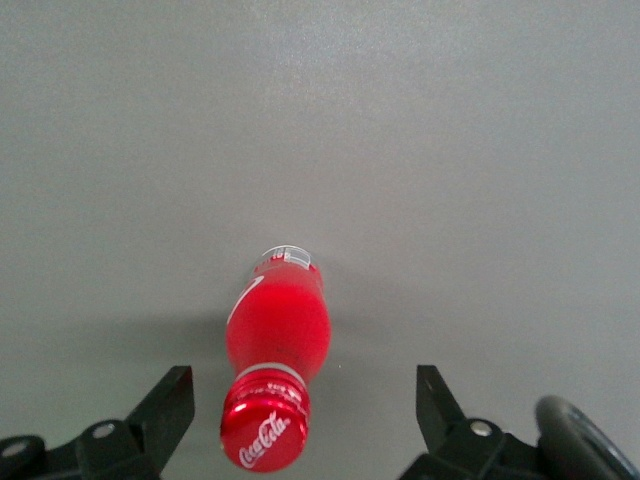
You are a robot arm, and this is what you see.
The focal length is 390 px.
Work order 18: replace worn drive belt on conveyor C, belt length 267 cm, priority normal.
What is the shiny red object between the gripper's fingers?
It is a Coca-Cola bottle.
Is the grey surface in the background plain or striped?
Plain
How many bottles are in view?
Just one
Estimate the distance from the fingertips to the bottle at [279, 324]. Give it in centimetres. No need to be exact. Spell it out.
Two centimetres.
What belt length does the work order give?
267 cm
